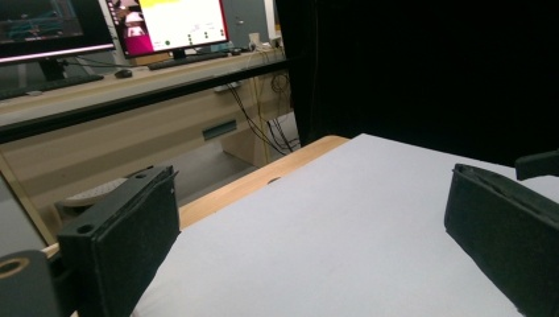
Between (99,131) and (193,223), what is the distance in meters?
1.02

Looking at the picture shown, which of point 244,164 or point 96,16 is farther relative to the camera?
point 244,164

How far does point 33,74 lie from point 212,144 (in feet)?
4.06

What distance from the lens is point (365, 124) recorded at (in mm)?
1651

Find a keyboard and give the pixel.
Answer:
(187,60)

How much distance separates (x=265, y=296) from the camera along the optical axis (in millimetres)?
312

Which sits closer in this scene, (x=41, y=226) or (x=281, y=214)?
(x=281, y=214)

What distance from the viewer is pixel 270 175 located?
603mm

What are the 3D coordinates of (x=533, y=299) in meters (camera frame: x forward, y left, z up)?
(0.066, -0.058, -0.032)

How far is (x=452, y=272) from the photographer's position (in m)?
0.31

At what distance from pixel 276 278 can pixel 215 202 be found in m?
0.24

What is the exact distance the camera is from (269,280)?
1.085ft

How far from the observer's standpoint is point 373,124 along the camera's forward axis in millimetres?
1606

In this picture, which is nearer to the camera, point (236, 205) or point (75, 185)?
point (236, 205)

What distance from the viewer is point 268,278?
335mm

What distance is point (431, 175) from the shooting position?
0.49 m

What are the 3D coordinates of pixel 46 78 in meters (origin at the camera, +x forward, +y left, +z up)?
(1.459, 1.203, 0.408)

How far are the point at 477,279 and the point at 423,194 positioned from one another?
16.0 cm
